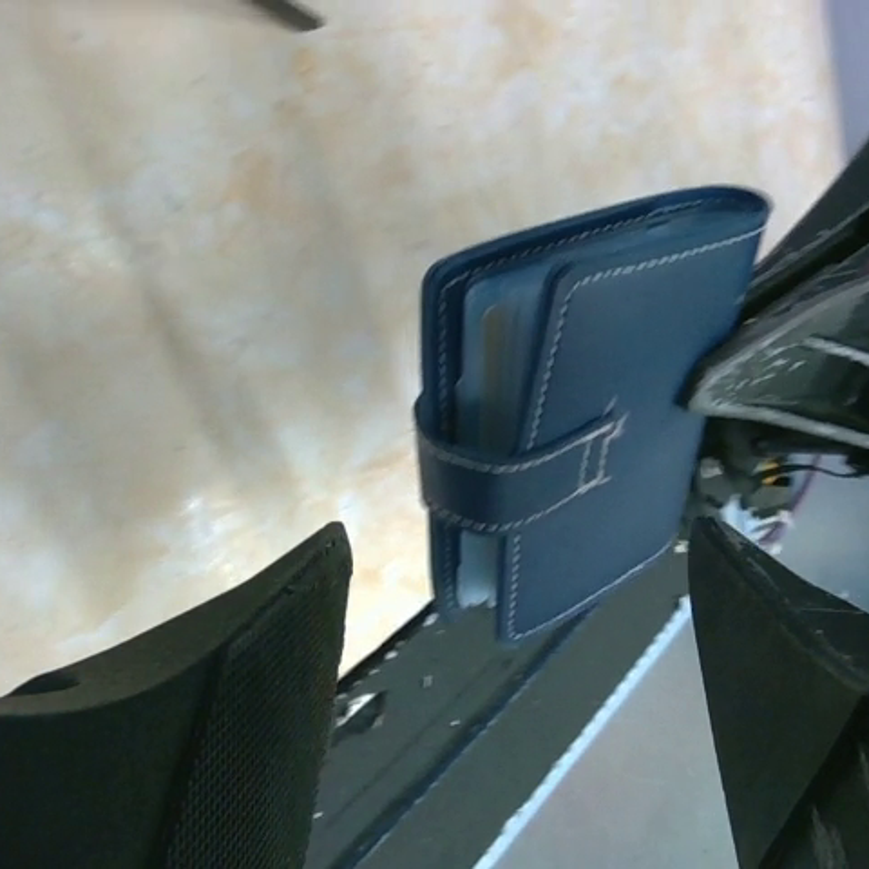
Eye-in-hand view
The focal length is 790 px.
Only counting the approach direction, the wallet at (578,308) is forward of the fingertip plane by 3 centimetres.
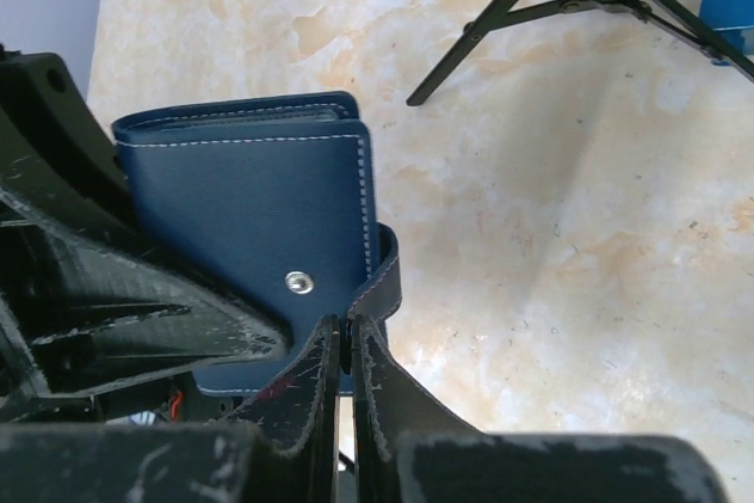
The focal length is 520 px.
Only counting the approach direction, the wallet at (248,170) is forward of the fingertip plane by 3 centimetres.
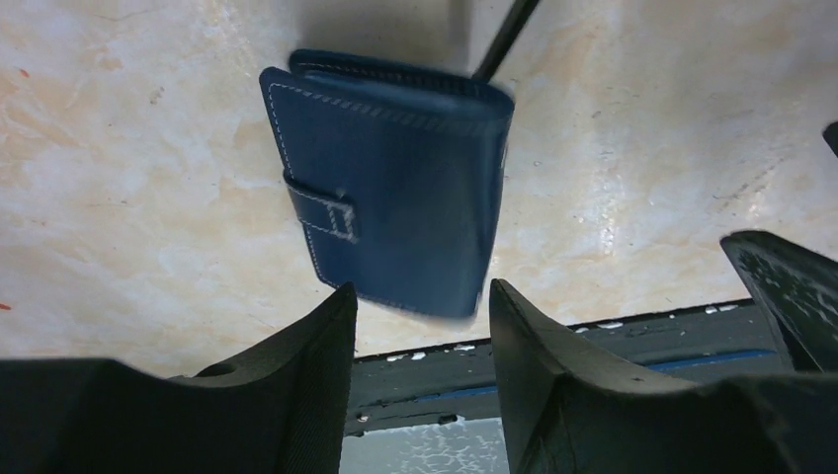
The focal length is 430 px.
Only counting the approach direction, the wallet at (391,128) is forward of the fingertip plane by 2 centimetres.
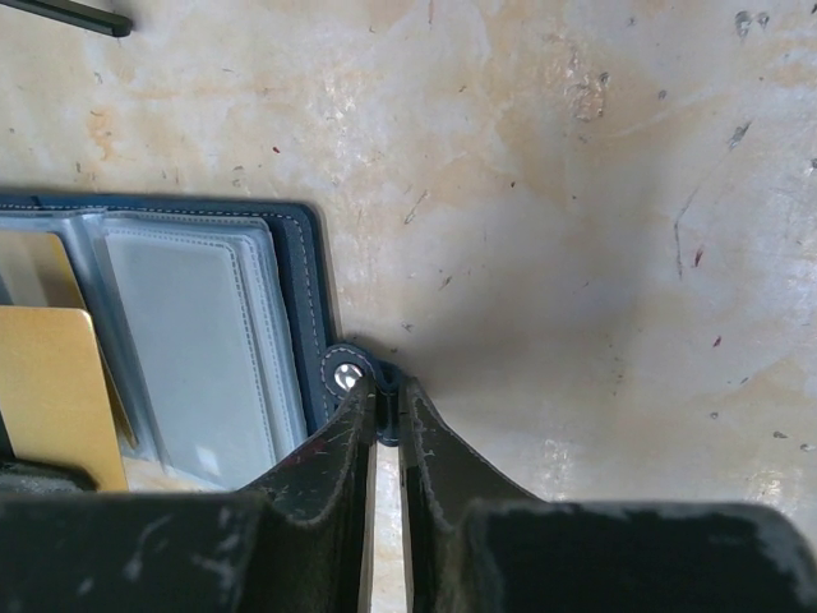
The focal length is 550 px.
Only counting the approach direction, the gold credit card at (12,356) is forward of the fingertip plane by 2 centimetres.
